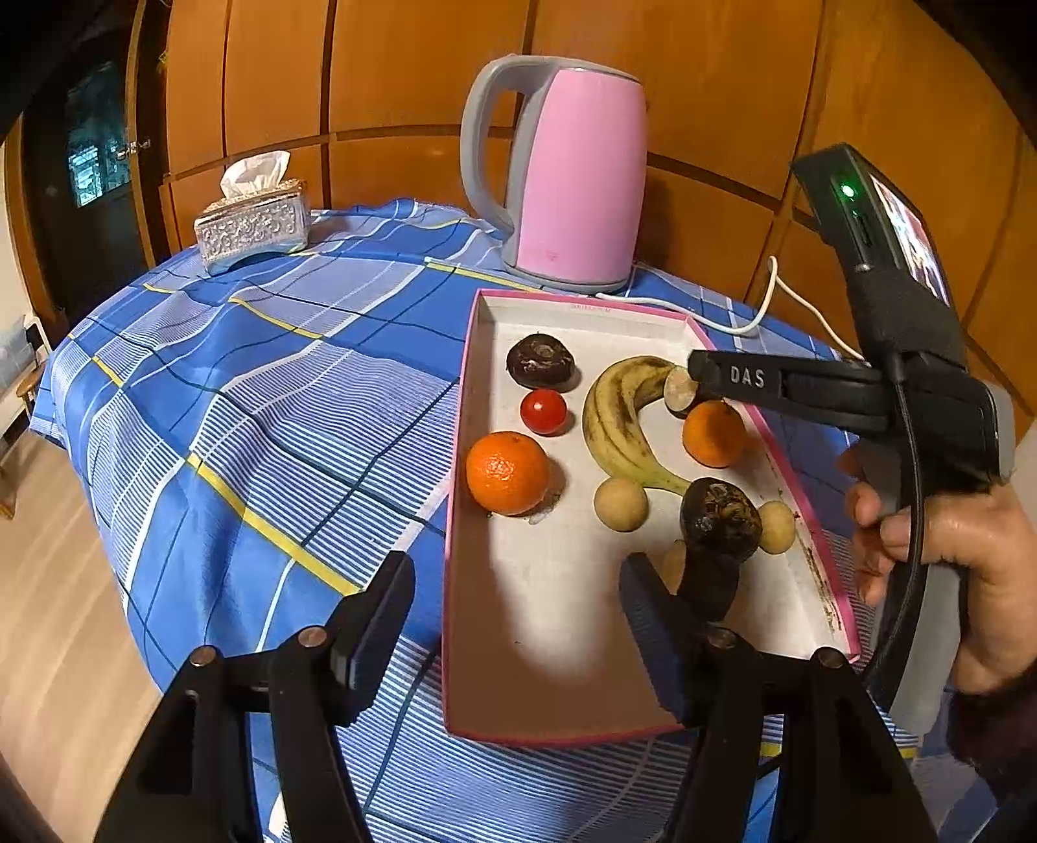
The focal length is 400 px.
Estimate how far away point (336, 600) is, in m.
0.149
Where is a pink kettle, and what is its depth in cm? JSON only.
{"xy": [570, 214], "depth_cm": 31.8}
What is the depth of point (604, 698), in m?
0.133
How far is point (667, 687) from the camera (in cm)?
7.0
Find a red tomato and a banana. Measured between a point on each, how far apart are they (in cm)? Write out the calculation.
Red tomato: at (542, 411), depth: about 21.7 cm
Banana: at (614, 434), depth: about 20.5 cm
Offset across the image: about 3.9 cm
Depth offset = 21.7 - 20.5 = 1.2 cm
Distance = sqrt(offset across the image^2 + depth offset^2) = sqrt(3.9^2 + 1.2^2) = 4.1 cm
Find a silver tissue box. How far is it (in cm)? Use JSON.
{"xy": [271, 218], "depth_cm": 39.7}
